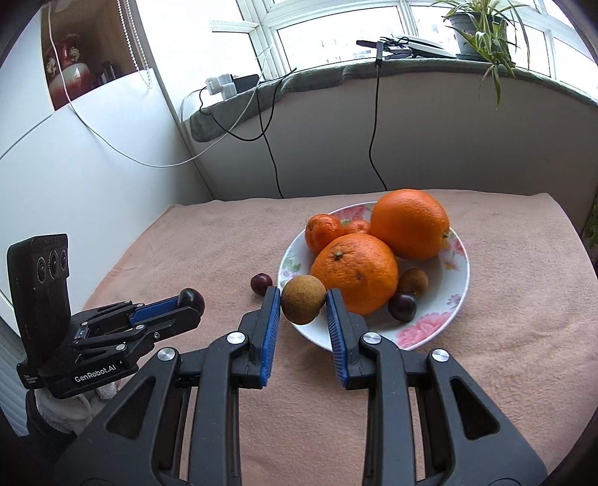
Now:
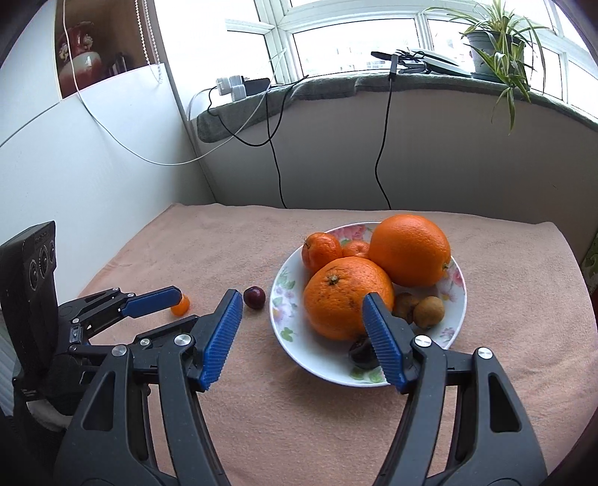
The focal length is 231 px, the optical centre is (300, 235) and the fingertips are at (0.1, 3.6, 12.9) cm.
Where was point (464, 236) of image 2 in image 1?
[461, 210]
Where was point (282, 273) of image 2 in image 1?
[287, 257]
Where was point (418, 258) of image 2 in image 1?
[417, 228]
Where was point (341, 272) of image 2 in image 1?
[345, 247]
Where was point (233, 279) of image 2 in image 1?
[238, 270]
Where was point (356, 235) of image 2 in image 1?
[356, 215]
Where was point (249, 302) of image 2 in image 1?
[257, 289]
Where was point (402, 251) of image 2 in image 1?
[402, 223]
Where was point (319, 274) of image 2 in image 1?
[324, 251]
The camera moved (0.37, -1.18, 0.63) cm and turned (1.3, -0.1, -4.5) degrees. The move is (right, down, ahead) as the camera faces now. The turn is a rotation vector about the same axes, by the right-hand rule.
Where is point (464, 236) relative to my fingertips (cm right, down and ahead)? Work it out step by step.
In image 1: (461, 210)
Lens distortion: too large to triangulate
Estimated depth ≈ 24.3 cm
Right of the camera ≈ 21.2 cm
Down from the camera ≈ 0.0 cm
Offset = (right, down, depth) - fingertips = (21.2, 0.0, 24.3) - (0.1, 3.6, 12.9) = (21.1, -3.6, 11.4) cm
Is that point where the fingertips would close? no
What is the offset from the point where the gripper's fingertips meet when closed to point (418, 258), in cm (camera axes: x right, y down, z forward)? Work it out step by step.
In image 1: (417, 228)
Lens distortion: large, but it mostly cancels out here
Corrected for the turn = (417, 228) rotated by (-1.3, 0.1, 4.5) degrees = (417, 242)
Shift in y = 242 - 258 = -16 px
Pixels from centre = 242 - 235 = 7 px
Depth = (focal length * move down - pixels from centre * move ahead) / shift = (231 * (-1.18) - 7 * 0.63) / (-16) = (-272.58 - 4.41) / (-16) = -276.99 / (-16) = 17.3 cm
Right of the camera ≈ 9.8 cm
Down from the camera ≈ 1.8 cm
Offset = (right, down, depth) - fingertips = (9.8, 1.8, 17.3) - (0.1, 3.6, 12.9) = (9.7, -1.8, 4.4) cm
Is that point where the fingertips would close? no
